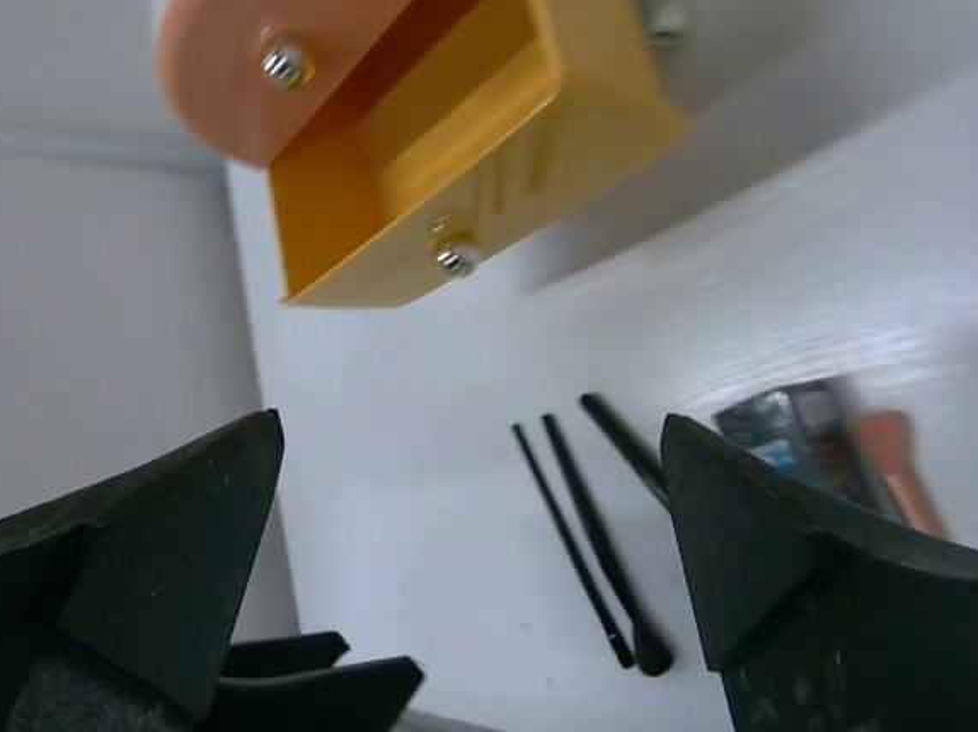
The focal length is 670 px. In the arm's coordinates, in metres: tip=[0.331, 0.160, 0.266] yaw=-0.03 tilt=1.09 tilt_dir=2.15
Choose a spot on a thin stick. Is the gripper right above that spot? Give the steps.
Thin stick: at (617, 640)
Going straight down, the gripper lands at: (869, 367)
Gap right in the picture ≈ -0.143 m
Gap up in the picture ≈ -0.185 m
Picture right, in the arm's axes = (cos(yaw), sin(yaw)) = (cos(-0.03), sin(-0.03)) = (1.000, -0.030)
Picture up, in the arm's axes = (-sin(yaw), cos(yaw)) = (0.030, 1.000)
Move = gap right × picture right + gap up × picture up = -0.143 × (1.000, -0.030) + (-0.185) × (0.030, 1.000) = (-0.149, -0.181) m
New position = tip + move = (0.331, 0.160) + (-0.149, -0.181) = (0.182, -0.021) m
Distance to move = √((-0.149)² + (-0.181)²) = 0.234 m
Lined up (within 0.02 m)? 0.234 ≥ 0.02, so no
